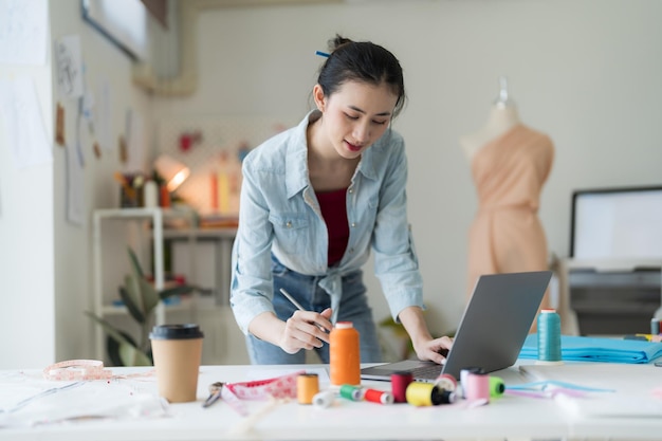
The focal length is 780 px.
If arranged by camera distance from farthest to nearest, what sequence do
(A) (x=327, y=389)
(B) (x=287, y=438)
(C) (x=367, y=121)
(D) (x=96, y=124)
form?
(D) (x=96, y=124), (C) (x=367, y=121), (A) (x=327, y=389), (B) (x=287, y=438)

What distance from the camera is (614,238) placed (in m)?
4.12

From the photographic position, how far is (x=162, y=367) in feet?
4.10

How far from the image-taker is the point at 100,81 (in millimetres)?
3617

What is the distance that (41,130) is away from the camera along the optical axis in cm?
301

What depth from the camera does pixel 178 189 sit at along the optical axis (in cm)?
440

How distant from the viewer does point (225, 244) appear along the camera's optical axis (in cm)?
433

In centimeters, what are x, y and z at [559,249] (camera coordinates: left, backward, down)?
(-130, -445, 16)

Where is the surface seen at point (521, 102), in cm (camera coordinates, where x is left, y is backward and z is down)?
(-108, -445, -67)

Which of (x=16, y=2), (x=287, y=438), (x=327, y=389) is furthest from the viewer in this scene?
(x=16, y=2)

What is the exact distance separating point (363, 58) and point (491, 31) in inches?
119

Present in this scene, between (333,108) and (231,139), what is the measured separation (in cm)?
284

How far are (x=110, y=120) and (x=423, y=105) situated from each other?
1.76m

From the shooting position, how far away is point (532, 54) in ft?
14.6

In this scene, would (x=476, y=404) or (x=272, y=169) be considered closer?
(x=476, y=404)

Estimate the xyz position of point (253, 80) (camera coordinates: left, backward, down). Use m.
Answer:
(0.45, -4.52, -0.80)

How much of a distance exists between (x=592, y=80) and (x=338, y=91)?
3.15 metres

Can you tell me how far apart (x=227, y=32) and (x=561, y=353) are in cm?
338

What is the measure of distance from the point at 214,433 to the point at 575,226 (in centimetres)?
353

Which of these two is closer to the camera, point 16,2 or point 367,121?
point 367,121

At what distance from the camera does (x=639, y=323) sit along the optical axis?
386 cm

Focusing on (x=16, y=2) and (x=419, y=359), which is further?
(x=16, y=2)

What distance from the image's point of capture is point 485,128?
3.81 meters
